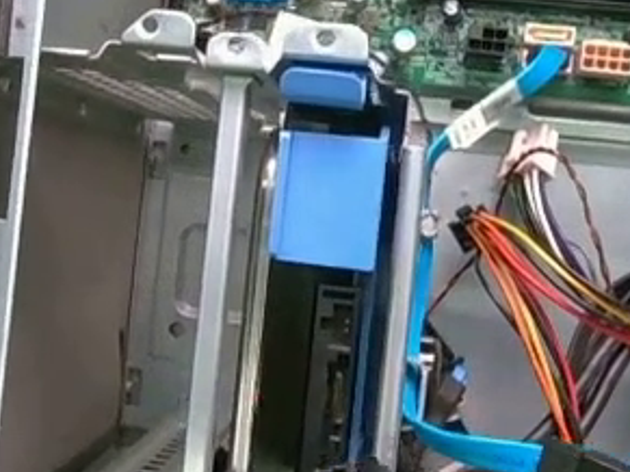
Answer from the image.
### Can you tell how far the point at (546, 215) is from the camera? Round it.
30cm

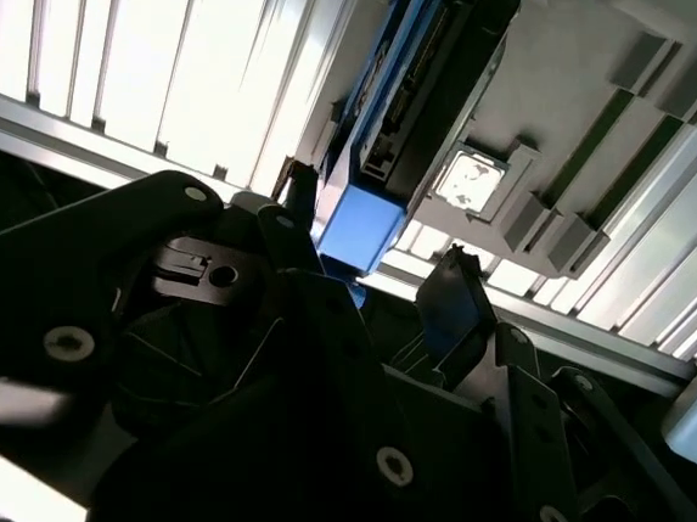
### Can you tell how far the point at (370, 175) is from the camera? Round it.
15cm

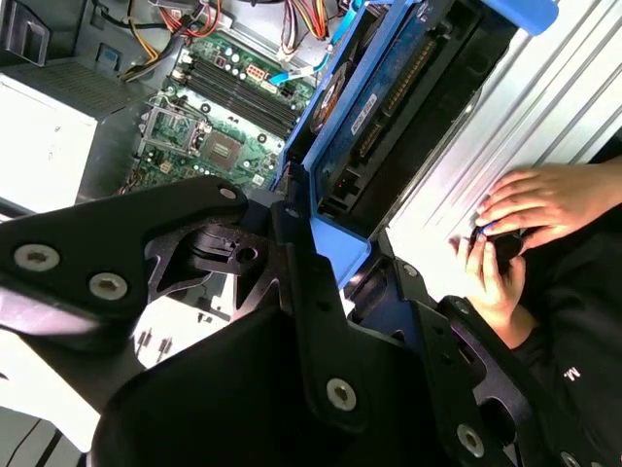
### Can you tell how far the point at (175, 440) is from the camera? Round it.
5cm

